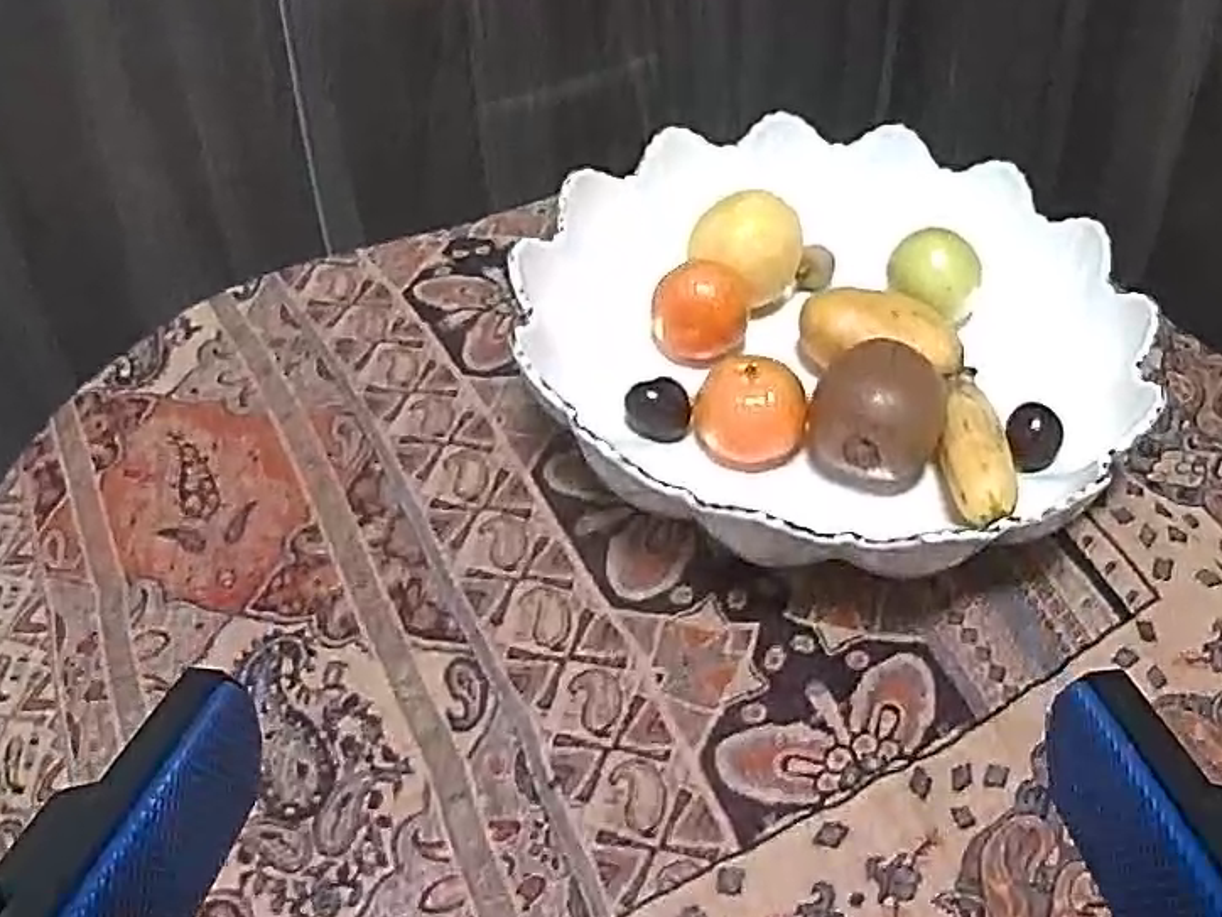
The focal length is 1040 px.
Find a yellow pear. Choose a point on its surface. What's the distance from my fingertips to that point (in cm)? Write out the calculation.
Where the fingertips would meet: at (651, 659), depth ≈ 13.1 cm
Yellow pear: at (746, 247), depth ≈ 48.4 cm
Ahead = object depth − fingertip depth = 48.4 − 13.1 = 35.3 cm
Right of the fingertips ≈ 4.4 cm
Down from the fingertips ≈ -10.1 cm
Straight-line distance = √(ahead² + right² + down²) = √(35.3² + 4.4² + (-10.1)²) = 37.0 cm
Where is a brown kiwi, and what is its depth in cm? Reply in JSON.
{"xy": [878, 412], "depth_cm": 40.2}
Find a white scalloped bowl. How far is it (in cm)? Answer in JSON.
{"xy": [1097, 328], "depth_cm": 44.7}
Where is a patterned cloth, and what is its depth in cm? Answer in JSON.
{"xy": [498, 767], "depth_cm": 33.6}
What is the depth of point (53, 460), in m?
0.434
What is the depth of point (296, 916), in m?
0.289
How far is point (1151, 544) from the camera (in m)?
0.399
